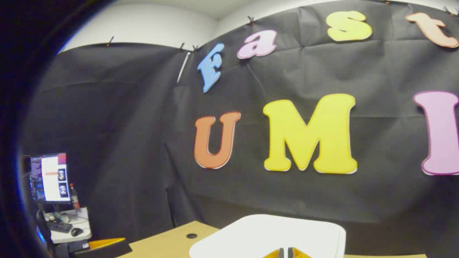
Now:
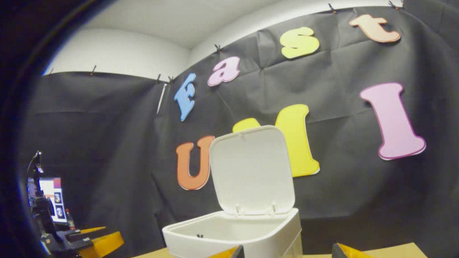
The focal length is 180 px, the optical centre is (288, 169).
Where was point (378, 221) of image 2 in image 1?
[401, 231]
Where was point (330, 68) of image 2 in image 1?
[382, 60]
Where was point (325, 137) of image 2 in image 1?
[367, 135]
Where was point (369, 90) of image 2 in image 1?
[424, 95]
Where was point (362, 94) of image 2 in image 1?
[416, 98]
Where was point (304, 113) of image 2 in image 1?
[349, 105]
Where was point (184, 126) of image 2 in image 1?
[206, 98]
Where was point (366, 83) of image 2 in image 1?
[420, 85]
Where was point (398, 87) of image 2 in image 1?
[454, 99]
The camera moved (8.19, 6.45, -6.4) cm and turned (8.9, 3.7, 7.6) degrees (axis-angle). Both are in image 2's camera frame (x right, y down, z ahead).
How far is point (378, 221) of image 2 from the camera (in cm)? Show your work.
Same point in image 1: (401, 231)
Lens distortion: too large to triangulate
Depth by eye ~ 55.8 cm
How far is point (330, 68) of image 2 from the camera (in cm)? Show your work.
Same point in image 1: (382, 60)
Lens distortion: too large to triangulate
Depth by eye ~ 64.0 cm
